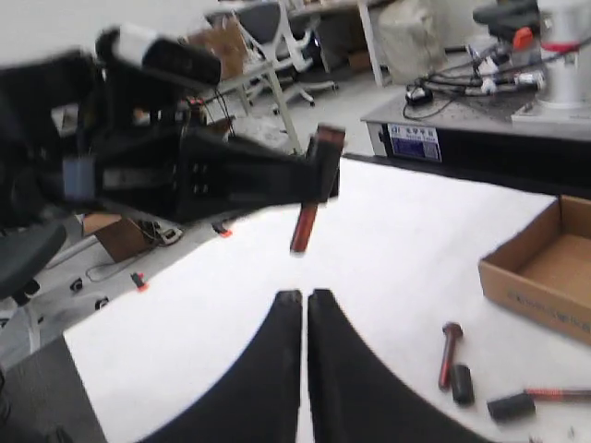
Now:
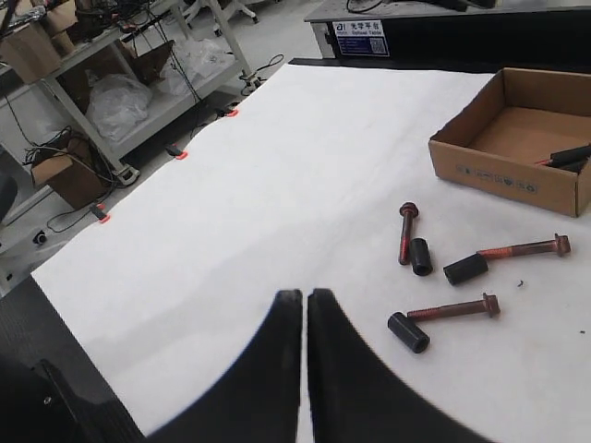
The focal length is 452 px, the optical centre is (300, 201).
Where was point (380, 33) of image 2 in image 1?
[434, 140]
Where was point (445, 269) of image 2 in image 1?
[489, 404]
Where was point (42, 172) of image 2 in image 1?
[93, 223]
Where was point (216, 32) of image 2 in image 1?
[274, 111]
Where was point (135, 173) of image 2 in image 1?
[178, 233]
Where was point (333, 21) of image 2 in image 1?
[388, 124]
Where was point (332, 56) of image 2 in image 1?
[384, 155]
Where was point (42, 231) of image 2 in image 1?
[80, 278]
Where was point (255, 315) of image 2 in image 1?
hidden
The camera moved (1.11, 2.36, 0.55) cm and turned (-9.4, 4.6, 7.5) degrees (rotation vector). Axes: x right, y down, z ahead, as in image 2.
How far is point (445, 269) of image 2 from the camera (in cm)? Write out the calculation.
Same point in image 1: (489, 404)
Lens distortion: small
With the camera's turn undone = (489, 404) rotated by (9.4, -4.6, -7.5) degrees = (457, 294)
Shift in y = 294 − 269 = 25 px
Pixels from centre = 294 − 201 = 93 px
Depth = (focal length × move down − pixels from centre × move ahead) / shift = (452 × 2.36 − 93 × 0.55) / 25 = (1066.72 − 51.15) / 25 = 1015.57 / 25 = 40.6 cm
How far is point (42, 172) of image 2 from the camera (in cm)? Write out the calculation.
Same point in image 1: (93, 223)
Lens distortion: small
With the camera's turn undone = (93, 223) rotated by (9.4, -4.6, -7.5) degrees = (47, 179)
Shift in y = 179 − 172 = 7 px, too small to triangulate
Estimated depth ≈ 210.0 cm
